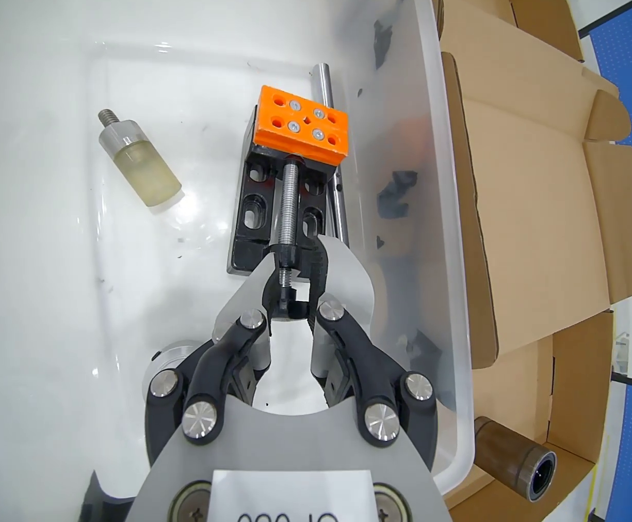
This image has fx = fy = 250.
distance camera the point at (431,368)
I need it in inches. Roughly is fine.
Somewhere near 6 in.
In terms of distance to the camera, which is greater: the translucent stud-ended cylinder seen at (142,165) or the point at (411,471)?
The translucent stud-ended cylinder seen at (142,165), by depth.
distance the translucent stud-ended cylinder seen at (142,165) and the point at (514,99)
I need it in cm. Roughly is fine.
~32 cm
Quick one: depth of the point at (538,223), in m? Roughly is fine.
Around 0.23 m.
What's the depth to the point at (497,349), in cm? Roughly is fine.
About 12 cm.
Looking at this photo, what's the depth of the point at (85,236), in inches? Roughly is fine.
Roughly 6 in.
